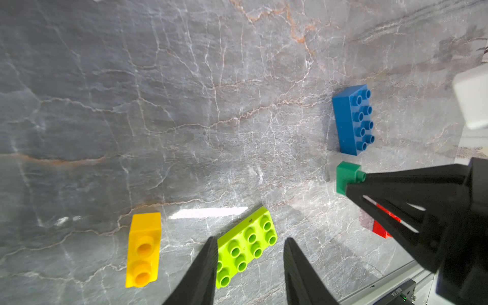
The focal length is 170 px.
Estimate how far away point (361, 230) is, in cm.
25.8
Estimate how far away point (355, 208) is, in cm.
23.9
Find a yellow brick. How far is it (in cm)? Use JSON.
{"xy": [145, 235], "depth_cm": 9.4}
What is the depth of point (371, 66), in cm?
20.5
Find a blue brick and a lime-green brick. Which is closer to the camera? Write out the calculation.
Blue brick: pixel (353, 109), depth: about 17.3 cm
Lime-green brick: pixel (243, 244), depth: about 14.0 cm
Compare the depths: 14.0 < 17.3
Closer to the camera: lime-green brick
